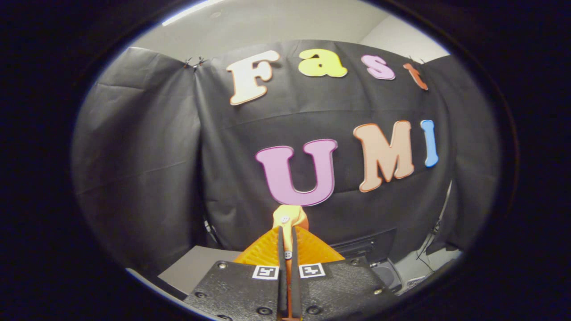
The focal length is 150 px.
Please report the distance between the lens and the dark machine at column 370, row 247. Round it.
approximately 57 cm
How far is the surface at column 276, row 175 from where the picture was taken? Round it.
approximately 54 cm
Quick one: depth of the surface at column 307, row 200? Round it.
approximately 55 cm
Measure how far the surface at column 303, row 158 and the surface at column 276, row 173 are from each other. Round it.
approximately 12 cm
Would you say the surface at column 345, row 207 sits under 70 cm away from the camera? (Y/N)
Y
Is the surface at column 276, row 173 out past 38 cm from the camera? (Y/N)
Y
